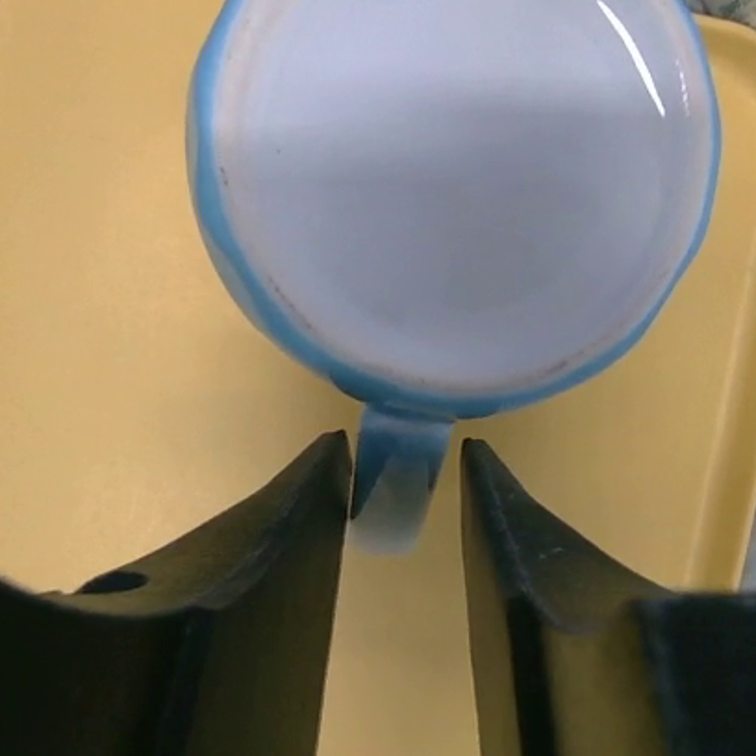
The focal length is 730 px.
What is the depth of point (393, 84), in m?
0.09
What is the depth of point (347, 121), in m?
0.09
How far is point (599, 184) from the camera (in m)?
0.10
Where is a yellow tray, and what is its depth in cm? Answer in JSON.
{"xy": [49, 288], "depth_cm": 18.1}
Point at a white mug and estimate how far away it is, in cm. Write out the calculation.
Position in the image: (454, 158)
Endpoints: (230, 292), (702, 51)
Apparent size = √((702 − 230)² + (292 − 51)²) = 530 px
Real size ≈ 7.3 cm
Distance from the camera = focal length × real size / apparent size = 730 × 7.3 / 530 = 10.1 cm
